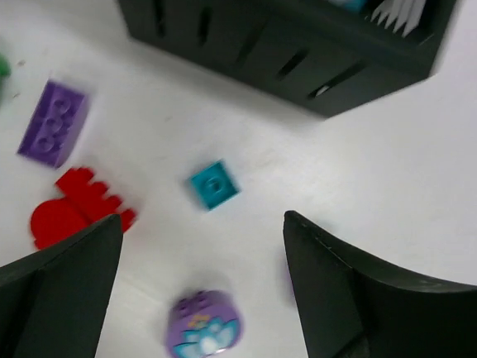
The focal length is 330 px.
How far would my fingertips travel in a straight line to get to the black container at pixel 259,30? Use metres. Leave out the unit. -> 0.115
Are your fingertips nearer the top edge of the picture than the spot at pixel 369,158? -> no
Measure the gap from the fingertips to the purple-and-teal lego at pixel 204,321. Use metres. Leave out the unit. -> 0.139
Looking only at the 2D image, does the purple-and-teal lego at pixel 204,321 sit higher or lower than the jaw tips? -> lower
